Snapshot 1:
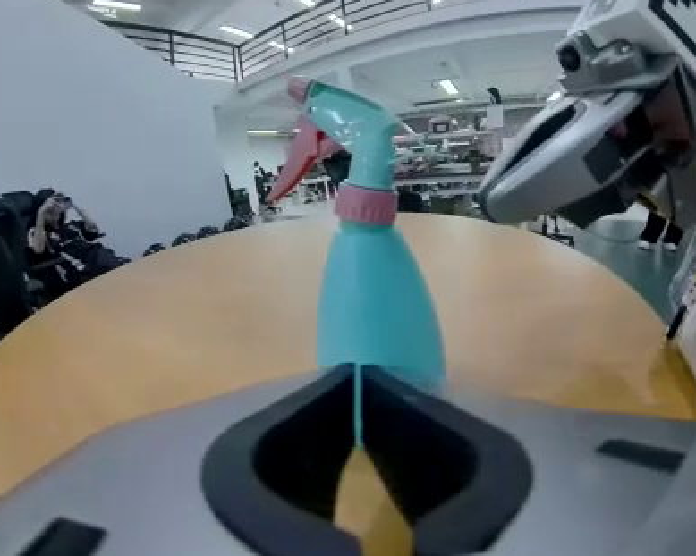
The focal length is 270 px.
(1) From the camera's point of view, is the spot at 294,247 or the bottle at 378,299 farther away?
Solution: The spot at 294,247 sits farther back.
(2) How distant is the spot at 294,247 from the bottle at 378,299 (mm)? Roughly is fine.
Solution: Roughly 485 millimetres.
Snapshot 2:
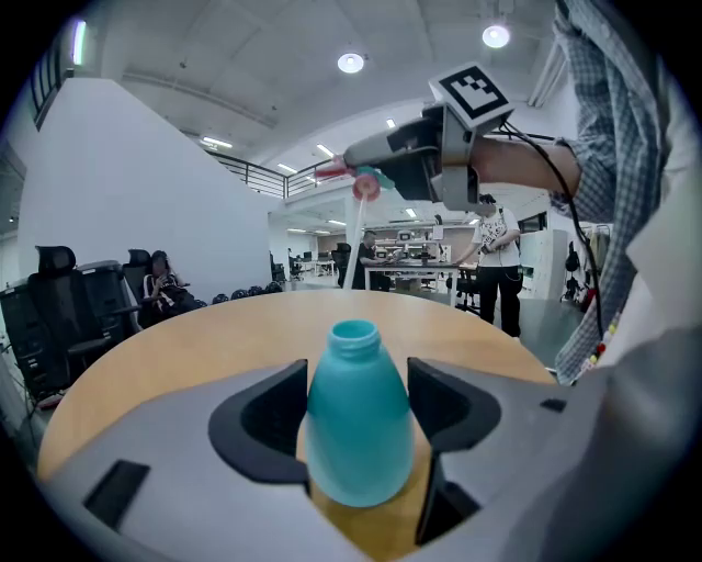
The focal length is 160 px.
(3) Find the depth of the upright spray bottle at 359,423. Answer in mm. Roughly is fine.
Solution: Roughly 62 millimetres.
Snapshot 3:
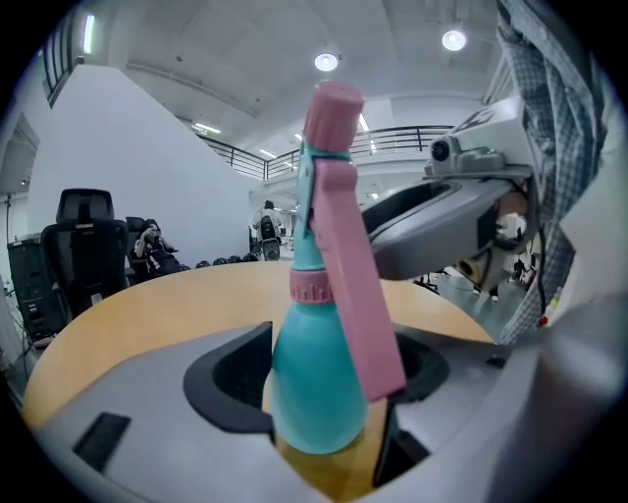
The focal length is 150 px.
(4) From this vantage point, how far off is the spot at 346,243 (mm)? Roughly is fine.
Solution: Roughly 51 millimetres from the viewpoint.
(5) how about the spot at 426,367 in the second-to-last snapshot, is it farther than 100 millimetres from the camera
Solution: no
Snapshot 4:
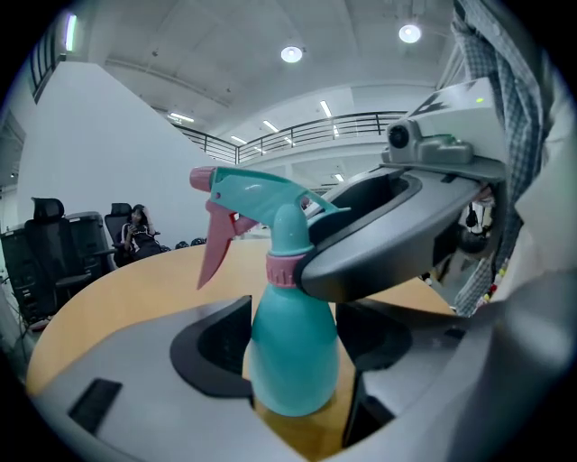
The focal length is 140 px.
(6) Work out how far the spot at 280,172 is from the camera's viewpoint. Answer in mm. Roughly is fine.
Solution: Maybe 3983 millimetres.
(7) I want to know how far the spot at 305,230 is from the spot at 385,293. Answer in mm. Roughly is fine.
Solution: Roughly 274 millimetres.
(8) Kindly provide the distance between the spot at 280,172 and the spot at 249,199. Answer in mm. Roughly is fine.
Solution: I get 4285 millimetres.
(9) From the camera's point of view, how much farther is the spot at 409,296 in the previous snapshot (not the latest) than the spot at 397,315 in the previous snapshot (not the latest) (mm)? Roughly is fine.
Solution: I'd say 87 millimetres.
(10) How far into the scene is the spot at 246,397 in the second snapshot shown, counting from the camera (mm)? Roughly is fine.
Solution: The camera is 44 millimetres from the spot at 246,397 in the second snapshot shown.
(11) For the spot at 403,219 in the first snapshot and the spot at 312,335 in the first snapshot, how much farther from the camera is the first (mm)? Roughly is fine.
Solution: Roughly 453 millimetres.
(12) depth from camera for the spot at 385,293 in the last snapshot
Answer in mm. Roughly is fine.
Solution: 228 millimetres from the camera.
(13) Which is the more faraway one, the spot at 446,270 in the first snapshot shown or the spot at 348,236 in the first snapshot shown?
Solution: I'd go with the spot at 446,270 in the first snapshot shown.
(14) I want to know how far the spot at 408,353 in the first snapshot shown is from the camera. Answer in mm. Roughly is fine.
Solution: I'd estimate 120 millimetres.
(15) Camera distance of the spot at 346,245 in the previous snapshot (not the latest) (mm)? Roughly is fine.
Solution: Around 51 millimetres.
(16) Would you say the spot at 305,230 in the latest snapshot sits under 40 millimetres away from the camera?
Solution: no
